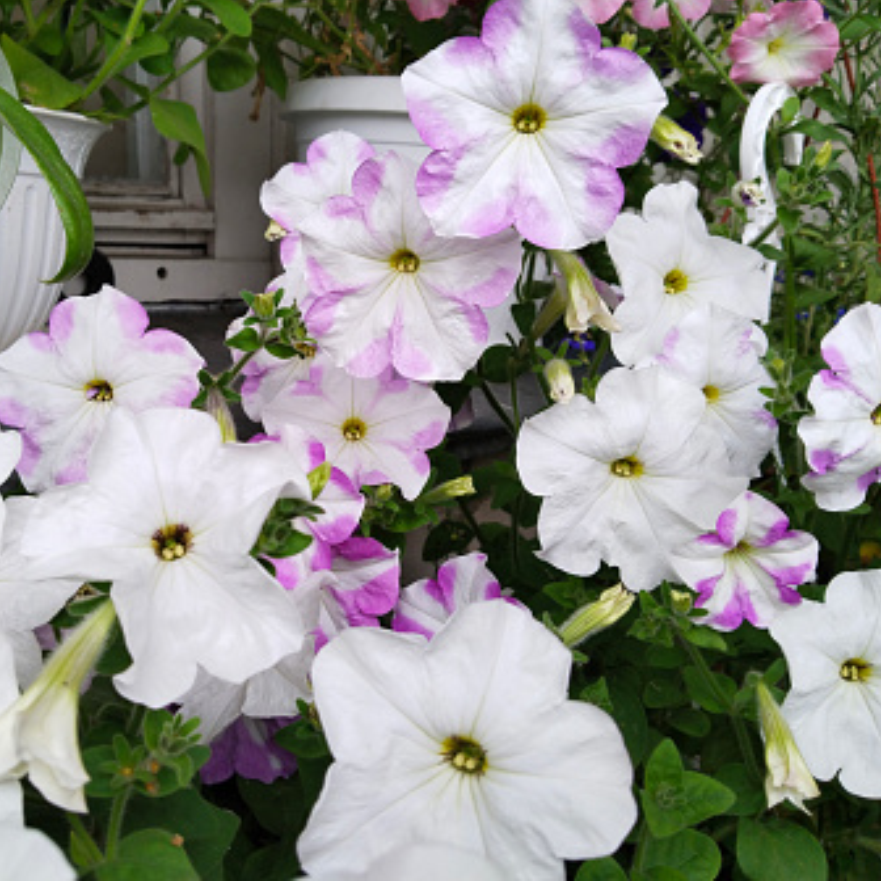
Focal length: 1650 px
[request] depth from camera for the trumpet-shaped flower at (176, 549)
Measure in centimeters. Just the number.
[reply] 48
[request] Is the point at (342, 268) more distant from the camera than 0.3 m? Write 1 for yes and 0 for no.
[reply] 1
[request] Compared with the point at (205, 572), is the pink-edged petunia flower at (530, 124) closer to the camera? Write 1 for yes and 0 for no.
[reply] 0
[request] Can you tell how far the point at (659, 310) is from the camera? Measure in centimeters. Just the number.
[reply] 64
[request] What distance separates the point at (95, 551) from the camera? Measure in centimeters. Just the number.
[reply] 47
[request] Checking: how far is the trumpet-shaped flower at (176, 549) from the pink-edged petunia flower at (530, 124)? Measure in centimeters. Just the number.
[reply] 20
